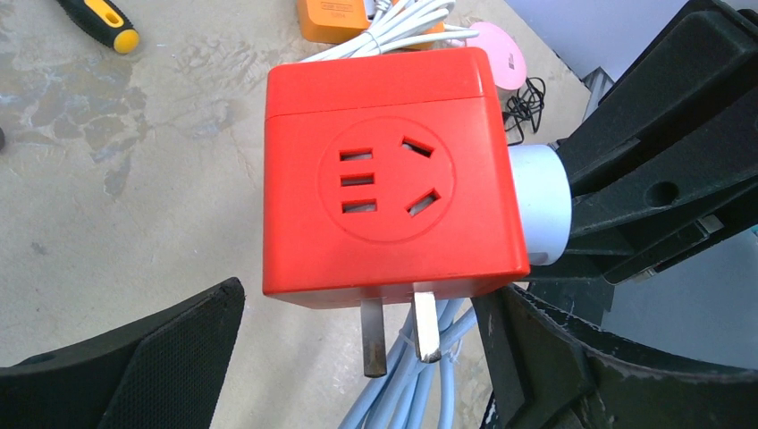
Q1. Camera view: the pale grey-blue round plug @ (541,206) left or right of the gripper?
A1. For alignment with the pale grey-blue round plug @ (541,206), the direction of travel is right.

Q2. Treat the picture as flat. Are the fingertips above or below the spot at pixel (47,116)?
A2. In the picture, the fingertips are below the spot at pixel (47,116).

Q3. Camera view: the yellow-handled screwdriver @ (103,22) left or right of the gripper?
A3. For alignment with the yellow-handled screwdriver @ (103,22), the direction of travel is left.

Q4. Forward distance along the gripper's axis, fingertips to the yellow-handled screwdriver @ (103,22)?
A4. Along where the gripper points, the separation between its tips and the yellow-handled screwdriver @ (103,22) is 21.1 cm.

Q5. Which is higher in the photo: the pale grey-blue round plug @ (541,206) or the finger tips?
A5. In the photo, the pale grey-blue round plug @ (541,206) appears higher than the finger tips.

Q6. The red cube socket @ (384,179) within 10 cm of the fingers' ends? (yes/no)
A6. Yes

